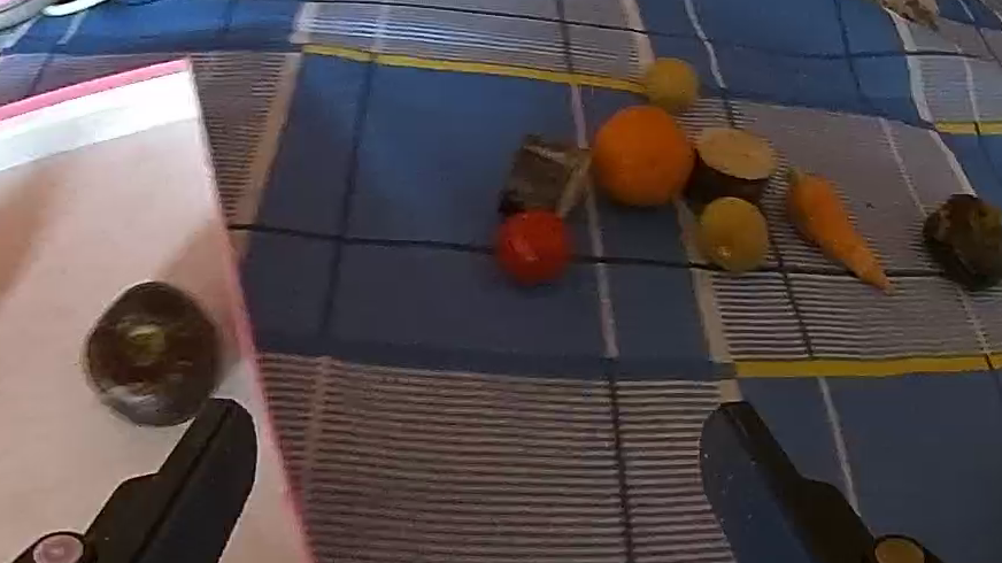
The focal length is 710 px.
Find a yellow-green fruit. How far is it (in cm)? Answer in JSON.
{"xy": [733, 231], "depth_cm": 25.2}
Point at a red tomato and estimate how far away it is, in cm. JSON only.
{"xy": [534, 244], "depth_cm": 23.8}
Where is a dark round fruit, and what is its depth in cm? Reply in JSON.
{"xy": [966, 238], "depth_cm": 25.8}
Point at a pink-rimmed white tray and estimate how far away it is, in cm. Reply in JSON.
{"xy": [21, 506], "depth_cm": 16.8}
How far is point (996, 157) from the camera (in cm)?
32.9
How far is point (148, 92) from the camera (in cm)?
26.6
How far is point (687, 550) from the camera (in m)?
0.184
